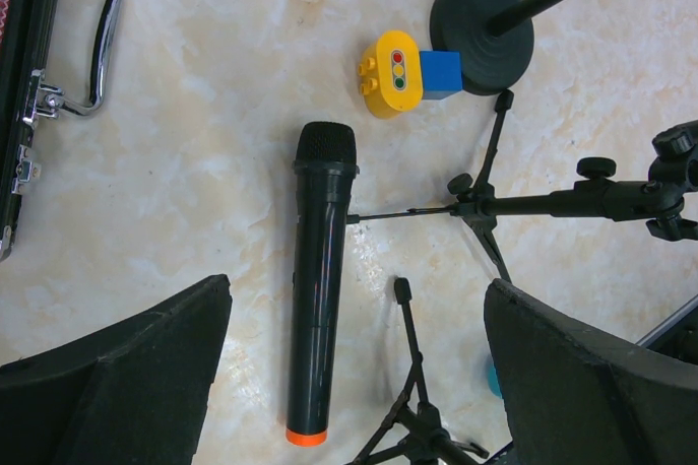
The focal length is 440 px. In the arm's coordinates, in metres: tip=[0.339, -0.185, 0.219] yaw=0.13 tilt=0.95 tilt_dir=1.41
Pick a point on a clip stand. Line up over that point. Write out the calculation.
Clip stand: pixel (565, 201)
Going straight down, the gripper lands at: (255, 264)
Error right in the image ≈ 0.175 m
Error up in the image ≈ 0.043 m
Image right, in the arm's axes = (cos(yaw), sin(yaw)) = (cos(0.13), sin(0.13)) = (0.992, 0.130)
Image up, in the arm's axes = (-sin(yaw), cos(yaw)) = (-0.130, 0.992)
Move = error right × image right + error up × image up = 0.175 × (0.992, 0.130) + 0.043 × (-0.130, 0.992) = (0.168, 0.065) m
Goal = tip + move = (0.339, -0.185) + (0.168, 0.065) = (0.507, -0.120) m
Length of the move = √(0.168² + 0.065²) = 0.180 m
Lined up before moving (within 0.02 m)? 0.180 ≥ 0.02, so no
